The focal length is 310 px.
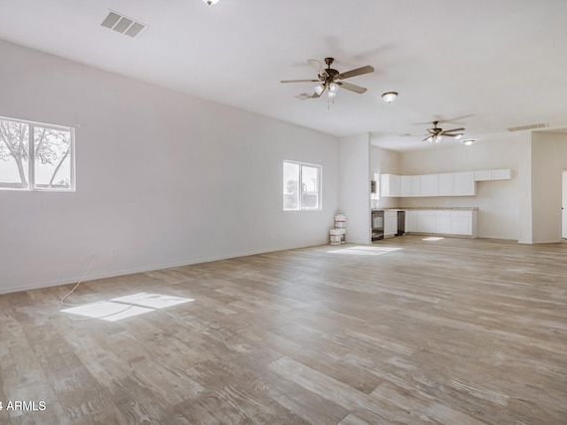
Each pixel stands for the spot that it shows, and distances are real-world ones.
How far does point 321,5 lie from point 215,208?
157 inches

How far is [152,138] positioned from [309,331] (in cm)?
414

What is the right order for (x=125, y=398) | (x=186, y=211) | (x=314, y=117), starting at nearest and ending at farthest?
1. (x=125, y=398)
2. (x=186, y=211)
3. (x=314, y=117)

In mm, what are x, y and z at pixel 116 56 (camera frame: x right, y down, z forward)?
(-2242, -2101, 4203)

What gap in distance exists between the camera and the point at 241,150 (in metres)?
6.45

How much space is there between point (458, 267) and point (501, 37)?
347 centimetres

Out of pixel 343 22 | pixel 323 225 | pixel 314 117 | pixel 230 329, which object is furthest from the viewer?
pixel 323 225

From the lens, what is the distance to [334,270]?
16.6ft

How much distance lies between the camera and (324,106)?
6.15 metres

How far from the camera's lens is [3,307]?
3407mm

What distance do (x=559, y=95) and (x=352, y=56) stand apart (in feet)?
13.7

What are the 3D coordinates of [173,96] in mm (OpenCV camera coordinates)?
(-1898, -2027, 5406)

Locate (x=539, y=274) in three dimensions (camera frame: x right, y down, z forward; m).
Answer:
(3.95, 0.95, 4.59)

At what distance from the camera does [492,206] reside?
9.47 m

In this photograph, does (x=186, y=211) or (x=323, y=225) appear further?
(x=323, y=225)

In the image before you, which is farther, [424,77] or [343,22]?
[424,77]

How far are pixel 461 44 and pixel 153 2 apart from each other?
3.48 m

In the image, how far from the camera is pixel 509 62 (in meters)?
4.06

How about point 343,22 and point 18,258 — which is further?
point 18,258

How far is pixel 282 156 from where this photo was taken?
7.32m

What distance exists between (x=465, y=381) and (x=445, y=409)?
36 cm

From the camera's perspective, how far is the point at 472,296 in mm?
3546

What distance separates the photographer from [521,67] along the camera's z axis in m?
4.21
